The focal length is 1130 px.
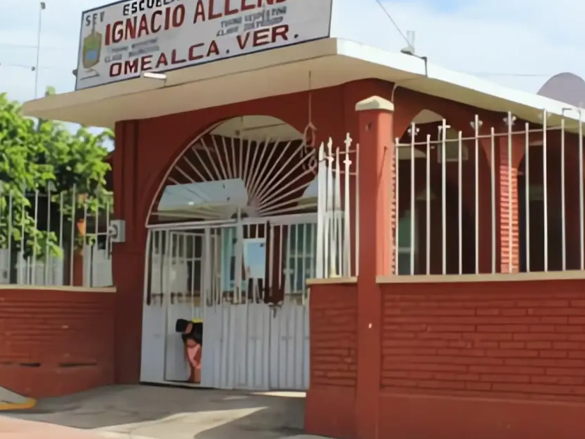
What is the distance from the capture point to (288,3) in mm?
11732

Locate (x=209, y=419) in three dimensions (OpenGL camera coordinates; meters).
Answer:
(-0.84, -2.03, -11.53)

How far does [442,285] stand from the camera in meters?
9.65

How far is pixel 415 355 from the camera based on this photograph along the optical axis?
9.74m

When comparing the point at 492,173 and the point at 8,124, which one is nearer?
the point at 492,173

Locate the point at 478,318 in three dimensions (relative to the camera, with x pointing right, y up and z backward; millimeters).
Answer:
(1542, -819, -9409)

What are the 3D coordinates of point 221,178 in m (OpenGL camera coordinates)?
(-0.91, 0.53, -14.35)

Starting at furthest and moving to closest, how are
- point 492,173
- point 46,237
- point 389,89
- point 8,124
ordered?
point 8,124
point 46,237
point 389,89
point 492,173

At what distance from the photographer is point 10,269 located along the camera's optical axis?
48.1 ft

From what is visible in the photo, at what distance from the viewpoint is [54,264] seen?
48.7 ft

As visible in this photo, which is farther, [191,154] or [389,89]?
[191,154]

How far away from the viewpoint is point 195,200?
1415cm

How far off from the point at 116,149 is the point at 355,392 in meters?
6.04

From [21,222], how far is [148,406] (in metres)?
3.52

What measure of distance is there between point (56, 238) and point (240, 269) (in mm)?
3540

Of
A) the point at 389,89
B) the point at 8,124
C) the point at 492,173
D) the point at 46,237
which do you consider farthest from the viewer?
the point at 8,124

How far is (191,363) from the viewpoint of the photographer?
1396cm

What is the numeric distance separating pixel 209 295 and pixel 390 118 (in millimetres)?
4326

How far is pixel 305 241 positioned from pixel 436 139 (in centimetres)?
241

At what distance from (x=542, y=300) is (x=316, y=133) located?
160 inches

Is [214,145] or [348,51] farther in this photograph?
[214,145]

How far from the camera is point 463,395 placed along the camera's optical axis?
31.0 ft

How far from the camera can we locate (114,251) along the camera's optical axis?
1446cm
